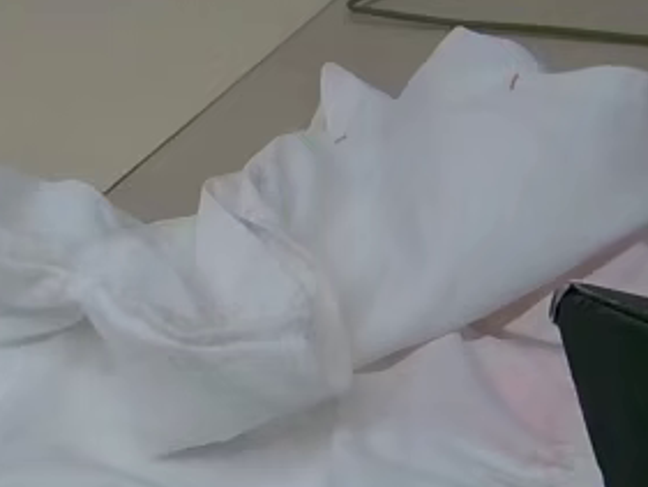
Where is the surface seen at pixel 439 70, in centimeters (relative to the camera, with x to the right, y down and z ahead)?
(4.5, -7.0, 38.4)

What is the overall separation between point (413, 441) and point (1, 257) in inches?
6.09

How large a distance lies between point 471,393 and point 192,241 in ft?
0.363

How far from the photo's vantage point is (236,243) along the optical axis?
0.322 metres

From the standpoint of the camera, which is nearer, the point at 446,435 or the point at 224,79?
the point at 446,435

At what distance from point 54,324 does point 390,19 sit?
293mm

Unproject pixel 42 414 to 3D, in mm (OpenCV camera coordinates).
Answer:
(-100, 61, 313)

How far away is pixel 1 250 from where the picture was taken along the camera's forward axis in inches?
12.24

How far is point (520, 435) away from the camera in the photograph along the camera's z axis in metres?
0.299

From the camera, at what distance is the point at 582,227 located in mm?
333

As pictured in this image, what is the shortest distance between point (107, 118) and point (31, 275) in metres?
0.192

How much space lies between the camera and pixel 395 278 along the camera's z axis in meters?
0.335

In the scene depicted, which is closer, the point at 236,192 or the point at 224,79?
the point at 236,192

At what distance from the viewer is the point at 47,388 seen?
321 mm

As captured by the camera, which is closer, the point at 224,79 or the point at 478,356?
the point at 478,356

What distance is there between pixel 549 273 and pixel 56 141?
270 millimetres

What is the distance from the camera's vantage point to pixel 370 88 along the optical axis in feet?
1.327

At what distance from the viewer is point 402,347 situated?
328 mm

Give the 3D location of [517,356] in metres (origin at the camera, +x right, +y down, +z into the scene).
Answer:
(0.064, 0.038, 0.323)

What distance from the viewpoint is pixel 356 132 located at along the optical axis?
0.384 metres

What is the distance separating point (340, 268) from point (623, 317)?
236 mm
